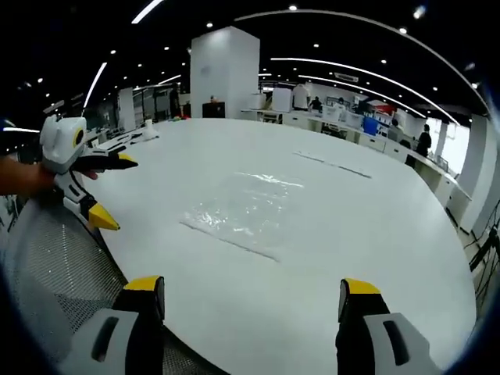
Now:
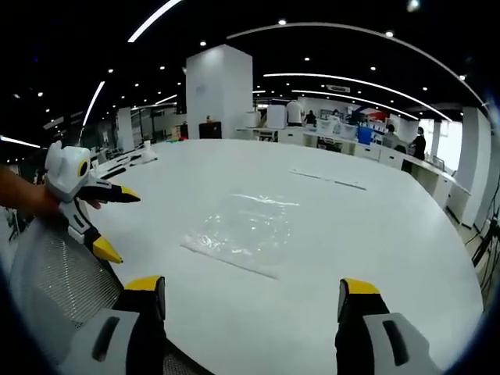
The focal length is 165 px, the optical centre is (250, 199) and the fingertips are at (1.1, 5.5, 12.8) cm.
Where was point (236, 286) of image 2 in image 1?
[236, 267]
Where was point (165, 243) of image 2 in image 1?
[163, 219]
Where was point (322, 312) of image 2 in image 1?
[323, 301]
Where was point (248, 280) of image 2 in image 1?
[249, 262]
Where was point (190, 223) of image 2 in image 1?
[190, 201]
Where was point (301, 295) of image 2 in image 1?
[302, 280]
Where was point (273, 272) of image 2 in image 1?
[275, 253]
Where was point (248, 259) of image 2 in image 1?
[249, 239]
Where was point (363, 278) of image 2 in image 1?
[363, 276]
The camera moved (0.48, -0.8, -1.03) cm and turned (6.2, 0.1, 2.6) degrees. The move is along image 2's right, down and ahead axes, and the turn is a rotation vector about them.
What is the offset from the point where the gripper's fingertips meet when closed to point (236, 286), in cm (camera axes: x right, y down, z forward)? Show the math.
Match in image 1: (236, 267)
Lens distortion: small
Corrected for the turn = (236, 267) rotated by (-6.2, -0.1, -2.6) degrees = (239, 290)
Parallax in y = 290 − 286 = 4 px, too small to triangulate
Depth ≈ 19.5 cm
Right of the camera ≈ -1.8 cm
Down from the camera ≈ 11.4 cm
Offset = (right, down, depth) − fingertips = (-1.8, 11.4, 19.5) − (1.1, 5.5, 12.8) = (-2.9, 5.9, 6.7) cm
Would closing now pinch that exact spot? no
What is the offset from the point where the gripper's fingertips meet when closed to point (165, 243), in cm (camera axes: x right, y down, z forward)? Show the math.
Match in image 1: (163, 219)
Lens distortion: too large to triangulate
Depth ≈ 26.0 cm
Right of the camera ≈ -15.2 cm
Down from the camera ≈ 7.8 cm
Offset = (right, down, depth) − fingertips = (-15.2, 7.8, 26.0) − (1.1, 5.5, 12.8) = (-16.3, 2.3, 13.2) cm
Would closing now pinch that exact spot? no
